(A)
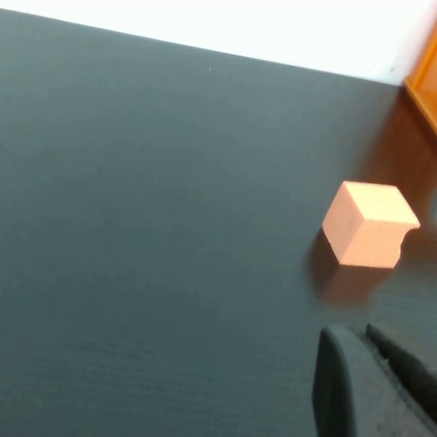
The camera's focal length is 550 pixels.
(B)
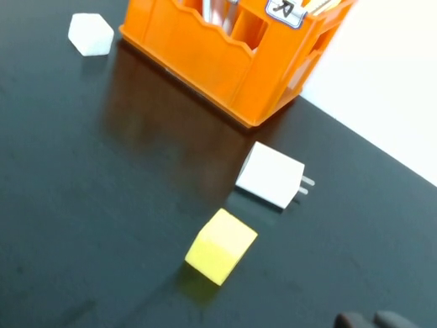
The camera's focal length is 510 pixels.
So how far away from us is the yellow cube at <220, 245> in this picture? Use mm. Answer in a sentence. It's 378 mm away.
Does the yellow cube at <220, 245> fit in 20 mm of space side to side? no
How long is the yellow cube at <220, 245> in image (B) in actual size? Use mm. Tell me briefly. Maybe 51 mm.
